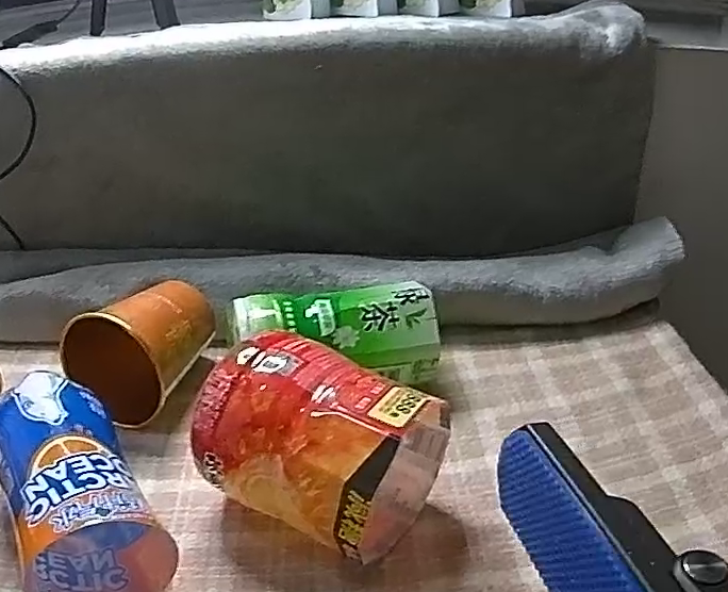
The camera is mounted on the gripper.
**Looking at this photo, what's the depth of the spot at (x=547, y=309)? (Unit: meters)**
0.435 m

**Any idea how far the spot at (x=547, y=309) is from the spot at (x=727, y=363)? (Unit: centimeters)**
30.0 cm

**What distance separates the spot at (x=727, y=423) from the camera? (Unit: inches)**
13.8 in

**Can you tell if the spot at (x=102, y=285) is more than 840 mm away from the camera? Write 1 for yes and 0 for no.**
0

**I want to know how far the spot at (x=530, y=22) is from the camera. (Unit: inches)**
17.3 in

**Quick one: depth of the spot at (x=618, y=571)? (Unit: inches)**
3.1 in

